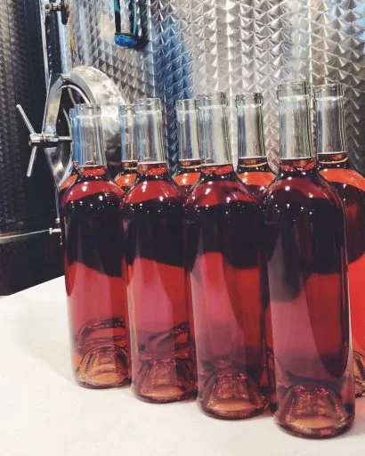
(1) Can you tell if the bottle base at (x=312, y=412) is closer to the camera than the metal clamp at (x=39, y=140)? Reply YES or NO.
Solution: YES
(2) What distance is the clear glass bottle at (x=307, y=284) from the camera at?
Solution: 72.6 centimeters
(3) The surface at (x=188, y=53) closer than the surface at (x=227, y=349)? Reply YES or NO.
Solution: NO
